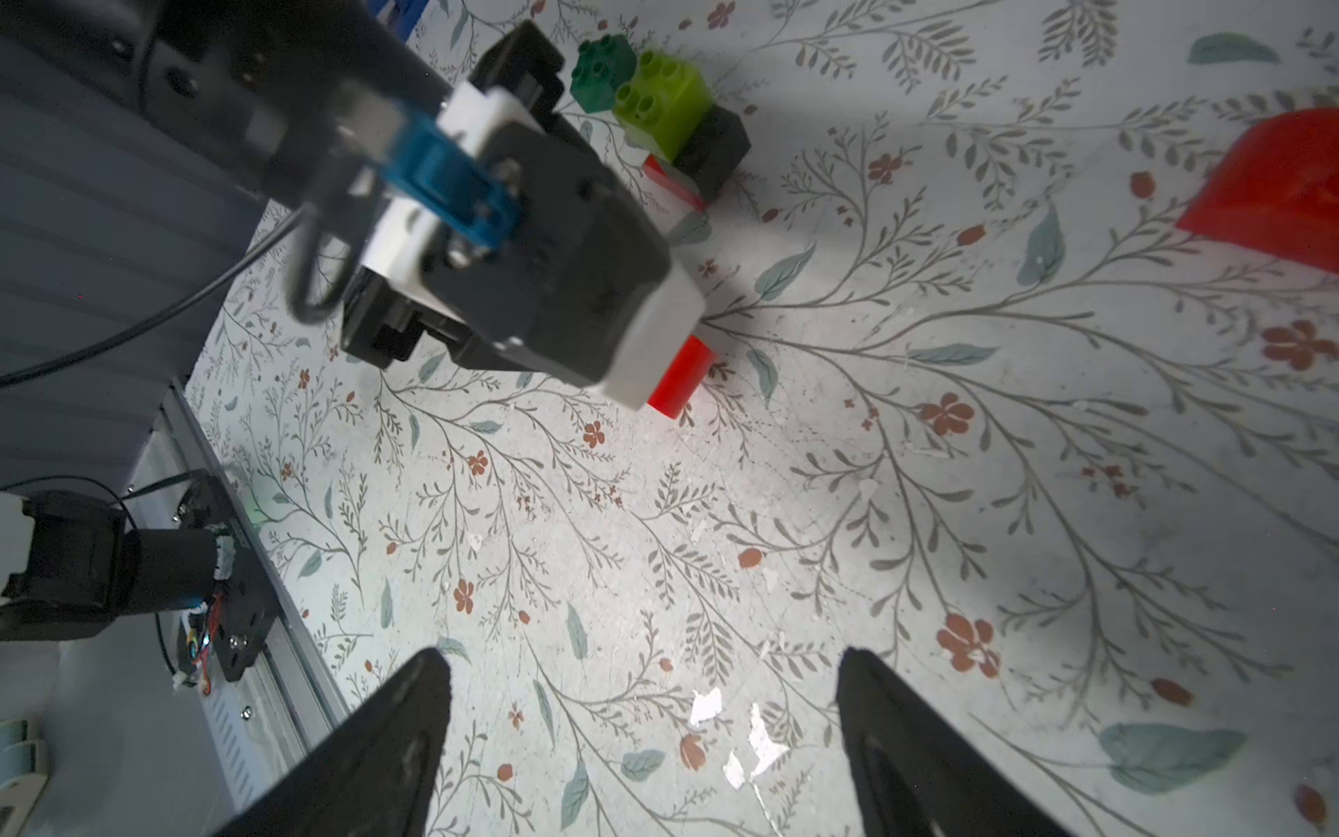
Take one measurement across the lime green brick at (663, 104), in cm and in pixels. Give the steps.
Real size ≈ 3.6 cm
Edge pixels: (629, 81), (695, 127)
Apparent size = sqrt((695 - 629)^2 + (127 - 81)^2) = 80 px
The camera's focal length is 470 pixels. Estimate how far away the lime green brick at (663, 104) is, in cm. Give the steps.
Distance = focal length * real size / apparent size = 470 * 3.6 / 80 = 21.1 cm
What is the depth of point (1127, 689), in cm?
14.3
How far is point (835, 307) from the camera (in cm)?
20.9
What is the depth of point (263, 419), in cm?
44.4
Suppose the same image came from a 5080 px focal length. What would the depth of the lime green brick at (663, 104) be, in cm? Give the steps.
Distance = focal length * real size / apparent size = 5080 * 3.6 / 80 = 228.6 cm
